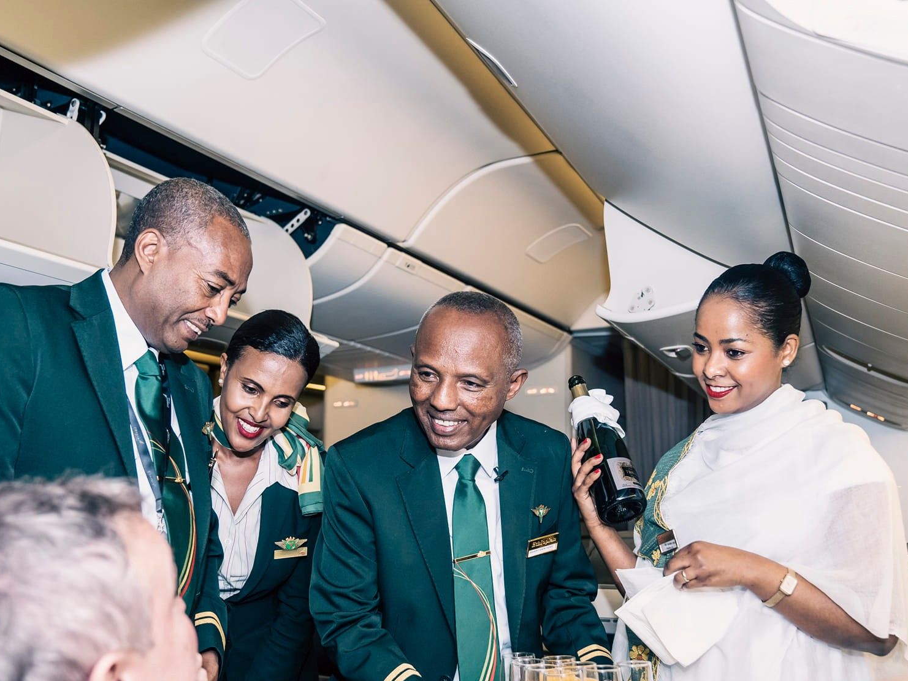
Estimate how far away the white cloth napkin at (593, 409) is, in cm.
227.1
